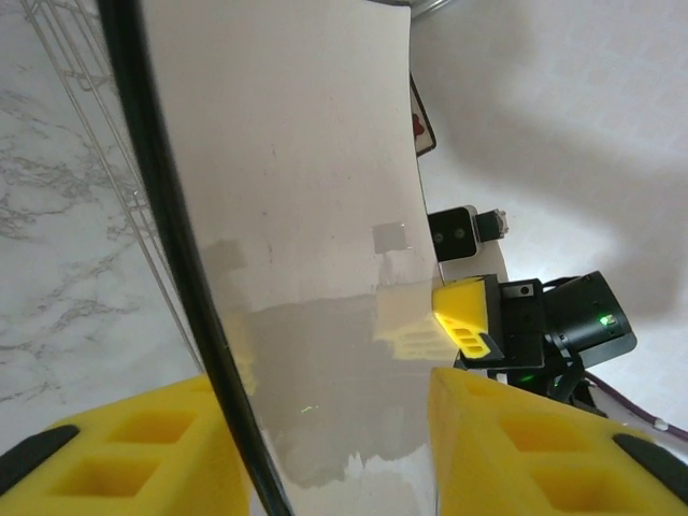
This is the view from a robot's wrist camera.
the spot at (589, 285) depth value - 13.5 inches
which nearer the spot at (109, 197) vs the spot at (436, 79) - The spot at (109, 197)
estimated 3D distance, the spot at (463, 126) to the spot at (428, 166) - 3.4 inches
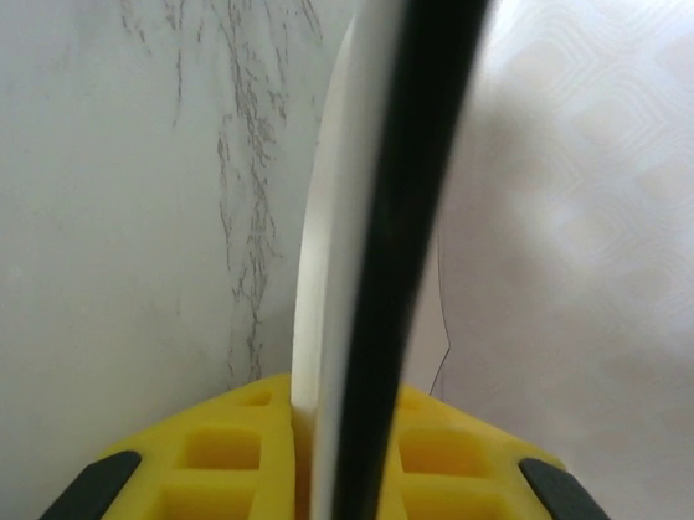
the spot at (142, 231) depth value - 3.2 inches
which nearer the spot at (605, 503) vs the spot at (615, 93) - The spot at (615, 93)
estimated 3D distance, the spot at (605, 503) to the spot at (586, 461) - 1.6 inches
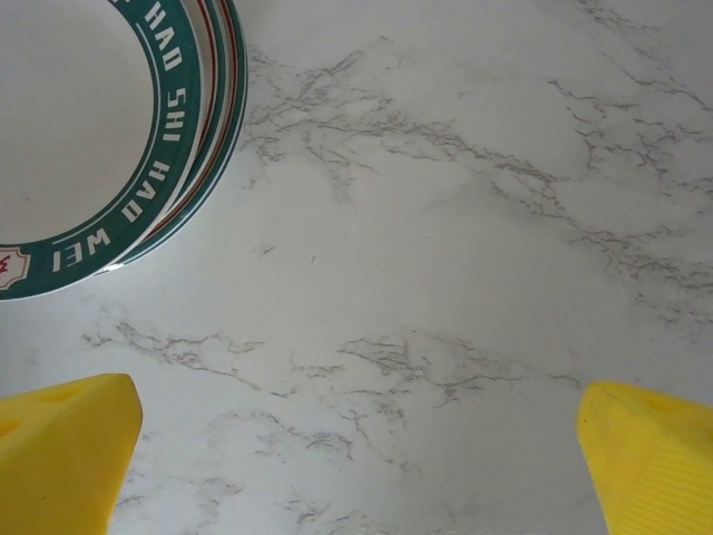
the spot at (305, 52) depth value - 9.3 inches
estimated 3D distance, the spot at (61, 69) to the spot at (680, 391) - 14.2 inches
